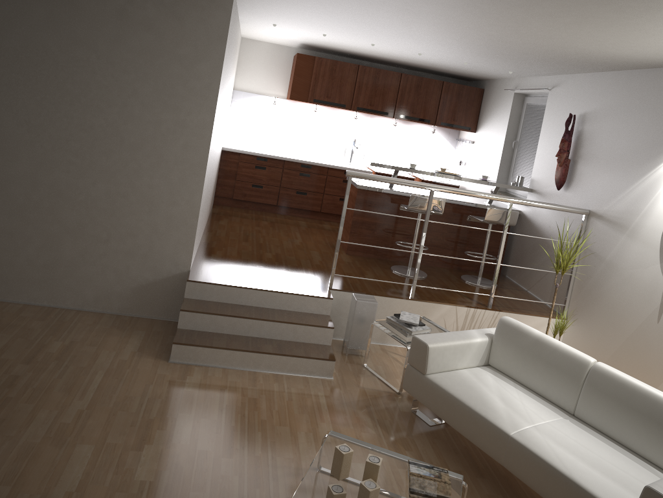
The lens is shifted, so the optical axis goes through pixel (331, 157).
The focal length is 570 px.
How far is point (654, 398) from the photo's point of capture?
3194 mm

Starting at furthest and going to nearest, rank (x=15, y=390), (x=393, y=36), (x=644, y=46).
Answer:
(x=393, y=36) > (x=644, y=46) > (x=15, y=390)

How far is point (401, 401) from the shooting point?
412 centimetres

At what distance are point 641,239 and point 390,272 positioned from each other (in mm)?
2363

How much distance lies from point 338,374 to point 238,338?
0.82m

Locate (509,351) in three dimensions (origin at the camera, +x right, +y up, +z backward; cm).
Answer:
(124, -134, -394)

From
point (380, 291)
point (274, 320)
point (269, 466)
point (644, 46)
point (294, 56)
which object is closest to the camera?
point (269, 466)

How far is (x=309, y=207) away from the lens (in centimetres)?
790

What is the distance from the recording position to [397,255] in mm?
6381

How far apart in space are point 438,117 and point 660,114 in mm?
3650

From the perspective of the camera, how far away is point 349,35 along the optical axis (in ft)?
19.8

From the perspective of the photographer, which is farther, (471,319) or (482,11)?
(471,319)

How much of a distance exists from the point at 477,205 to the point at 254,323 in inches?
123

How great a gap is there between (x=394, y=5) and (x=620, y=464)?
312cm

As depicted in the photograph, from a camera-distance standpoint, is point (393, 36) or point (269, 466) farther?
point (393, 36)

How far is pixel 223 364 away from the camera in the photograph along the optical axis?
13.6 ft

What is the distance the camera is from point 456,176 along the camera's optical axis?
244 inches

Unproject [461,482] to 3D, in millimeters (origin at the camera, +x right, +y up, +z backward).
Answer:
(660, -1640, -2868)

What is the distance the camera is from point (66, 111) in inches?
178

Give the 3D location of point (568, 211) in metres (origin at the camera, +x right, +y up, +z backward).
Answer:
(2.19, -0.49, -5.24)

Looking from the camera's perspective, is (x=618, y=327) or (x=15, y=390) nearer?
(x=15, y=390)

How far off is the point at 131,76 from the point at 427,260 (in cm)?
375

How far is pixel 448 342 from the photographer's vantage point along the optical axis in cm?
386
